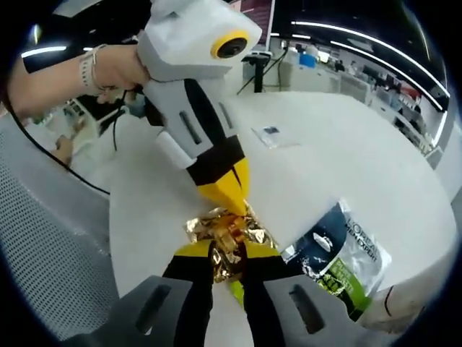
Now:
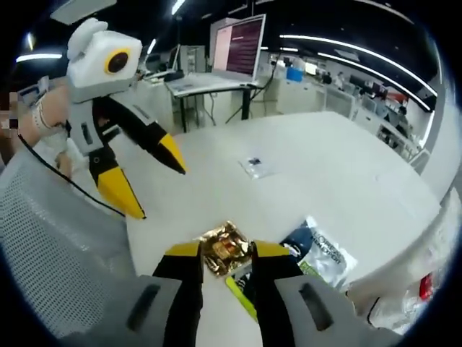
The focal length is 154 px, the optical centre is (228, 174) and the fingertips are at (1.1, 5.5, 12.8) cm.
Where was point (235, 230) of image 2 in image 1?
[248, 212]
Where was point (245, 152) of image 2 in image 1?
[260, 121]
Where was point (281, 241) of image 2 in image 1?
[310, 228]
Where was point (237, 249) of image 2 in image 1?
[249, 238]
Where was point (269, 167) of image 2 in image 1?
[288, 138]
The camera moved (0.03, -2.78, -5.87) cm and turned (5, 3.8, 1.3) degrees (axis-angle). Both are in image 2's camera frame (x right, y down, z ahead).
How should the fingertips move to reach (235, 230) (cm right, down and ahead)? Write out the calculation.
Match in image 1: (248, 212)
Lens distortion: small
Corrected for the turn = (248, 212) rotated by (-5, -3.8, -1.3) degrees = (239, 226)
Parallax in x = 239 - 235 = 4 px, too small to triangulate
Depth: about 20.4 cm
Right of the camera: about 1.0 cm
Down from the camera: about 7.8 cm
Offset = (right, down, depth) - fingertips = (1.0, 7.8, 20.4) - (1.1, 5.5, 12.8) = (-0.1, 2.3, 7.6) cm
Between the fingers? no
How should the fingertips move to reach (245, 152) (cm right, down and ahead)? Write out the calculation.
Match in image 1: (260, 121)
Lens distortion: too large to triangulate
Depth: about 35.0 cm
Right of the camera = (x - centre x) * depth / focal length = (245 - 228) * 35.0 / 154 = 3.9 cm
Down from the camera = (y - centre y) * depth / focal length = (152 - 174) * 35.0 / 154 = -5.0 cm
Offset = (right, down, depth) - fingertips = (3.9, -5.0, 35.0) - (1.1, 5.5, 12.8) = (2.8, -10.5, 22.2) cm
Between the fingers? no
